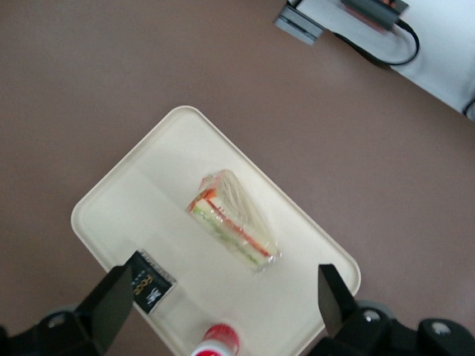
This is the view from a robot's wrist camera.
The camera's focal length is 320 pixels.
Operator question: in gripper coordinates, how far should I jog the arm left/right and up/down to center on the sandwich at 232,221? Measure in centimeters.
0.9 cm left / 5.3 cm down
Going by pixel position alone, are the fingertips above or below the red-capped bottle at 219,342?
above
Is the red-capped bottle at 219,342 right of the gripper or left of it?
left
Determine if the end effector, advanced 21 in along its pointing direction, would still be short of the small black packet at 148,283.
no
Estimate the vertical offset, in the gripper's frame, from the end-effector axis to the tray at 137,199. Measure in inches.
2.1 in down
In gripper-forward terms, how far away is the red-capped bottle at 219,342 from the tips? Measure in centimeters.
approx. 20.2 cm
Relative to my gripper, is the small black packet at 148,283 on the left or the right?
left
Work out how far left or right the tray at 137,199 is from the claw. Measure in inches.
6.4 in left
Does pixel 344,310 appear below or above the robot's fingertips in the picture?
below
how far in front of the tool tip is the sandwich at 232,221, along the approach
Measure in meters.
approx. 0.229 m
